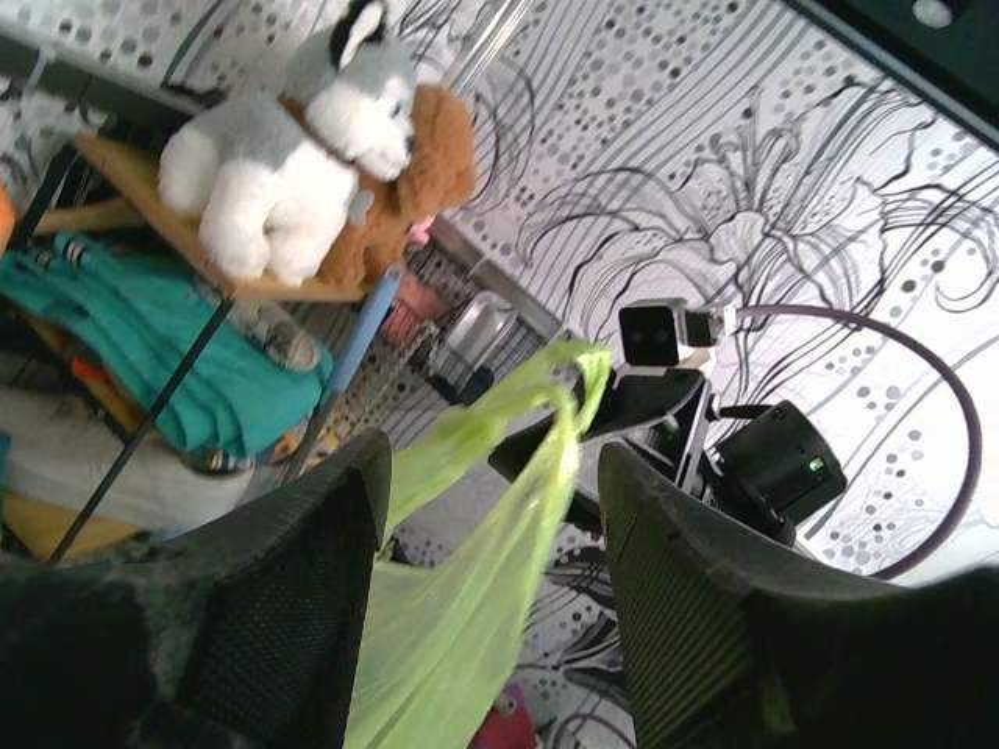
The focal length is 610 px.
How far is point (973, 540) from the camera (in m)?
0.732
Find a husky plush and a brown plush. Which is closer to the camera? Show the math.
Husky plush: pixel (261, 164), depth ~ 47.0 cm
Brown plush: pixel (439, 180), depth ~ 60.1 cm
Depths: 47.0 < 60.1
Closer to the camera: husky plush
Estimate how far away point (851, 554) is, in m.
0.779
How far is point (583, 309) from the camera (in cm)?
87.0
